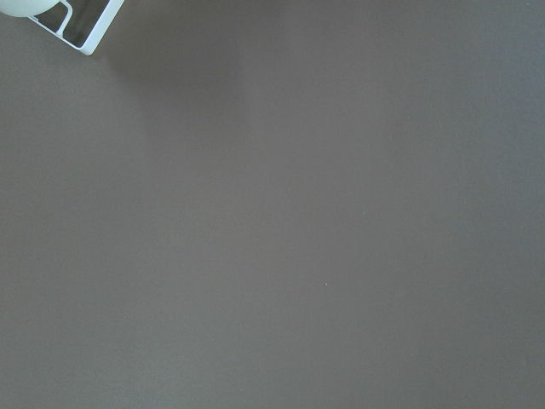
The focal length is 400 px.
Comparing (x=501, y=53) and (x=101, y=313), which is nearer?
(x=501, y=53)

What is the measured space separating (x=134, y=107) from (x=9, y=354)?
238mm

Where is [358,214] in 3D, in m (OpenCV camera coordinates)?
(0.068, 0.006, 0.312)

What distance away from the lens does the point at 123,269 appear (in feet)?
1.077

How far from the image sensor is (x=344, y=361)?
0.315 m

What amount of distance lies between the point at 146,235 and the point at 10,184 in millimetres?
127

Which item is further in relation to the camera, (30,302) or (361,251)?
(30,302)

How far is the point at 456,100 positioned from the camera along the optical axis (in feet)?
0.998

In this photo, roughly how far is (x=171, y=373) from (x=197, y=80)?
24.1 cm

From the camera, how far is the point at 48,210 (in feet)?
1.092

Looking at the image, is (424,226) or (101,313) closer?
(424,226)

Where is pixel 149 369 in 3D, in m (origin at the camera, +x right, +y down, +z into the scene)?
(-0.102, 0.135, 0.328)

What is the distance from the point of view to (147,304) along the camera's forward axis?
327 mm

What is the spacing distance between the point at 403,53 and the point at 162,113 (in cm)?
19.7

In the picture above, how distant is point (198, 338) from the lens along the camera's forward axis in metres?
0.324

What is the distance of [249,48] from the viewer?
1.038ft

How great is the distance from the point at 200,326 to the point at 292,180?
0.462 feet

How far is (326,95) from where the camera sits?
312 mm

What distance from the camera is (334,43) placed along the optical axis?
0.311 m

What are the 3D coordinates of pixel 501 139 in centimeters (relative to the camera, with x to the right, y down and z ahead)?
(17.5, -5.2, 30.2)

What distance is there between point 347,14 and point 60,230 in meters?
0.293
